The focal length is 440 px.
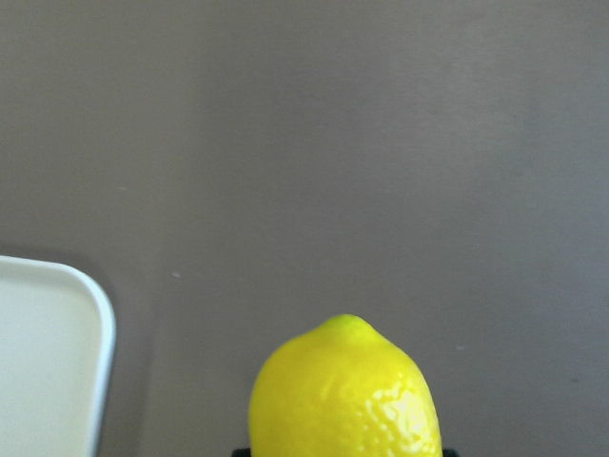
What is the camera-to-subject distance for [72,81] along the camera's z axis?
0.247 m

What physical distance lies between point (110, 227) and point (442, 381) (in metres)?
0.183

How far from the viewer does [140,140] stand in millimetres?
238

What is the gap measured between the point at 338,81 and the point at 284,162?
5.2cm

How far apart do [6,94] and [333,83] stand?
0.613 feet

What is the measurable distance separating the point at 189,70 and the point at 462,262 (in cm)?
17.6

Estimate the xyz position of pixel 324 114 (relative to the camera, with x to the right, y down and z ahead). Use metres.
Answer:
(0.011, -0.059, 0.230)

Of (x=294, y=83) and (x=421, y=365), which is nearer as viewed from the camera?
(x=421, y=365)

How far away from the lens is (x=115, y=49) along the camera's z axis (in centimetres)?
24.8

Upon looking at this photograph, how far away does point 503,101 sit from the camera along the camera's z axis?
223mm

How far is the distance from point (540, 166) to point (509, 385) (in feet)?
0.348

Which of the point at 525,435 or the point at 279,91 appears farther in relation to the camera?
the point at 279,91

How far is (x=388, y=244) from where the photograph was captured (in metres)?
0.216

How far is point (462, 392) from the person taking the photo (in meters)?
0.202

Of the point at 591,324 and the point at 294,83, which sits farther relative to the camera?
the point at 294,83

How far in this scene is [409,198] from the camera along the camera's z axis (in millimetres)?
219

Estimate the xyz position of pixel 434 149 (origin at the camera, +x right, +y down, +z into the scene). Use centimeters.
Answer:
(6.6, -3.9, 22.2)

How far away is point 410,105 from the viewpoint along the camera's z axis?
0.745ft

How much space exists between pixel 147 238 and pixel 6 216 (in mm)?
81

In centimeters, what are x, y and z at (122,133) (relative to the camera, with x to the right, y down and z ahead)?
(-9.9, -5.1, 23.9)

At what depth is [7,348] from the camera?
0.220 metres
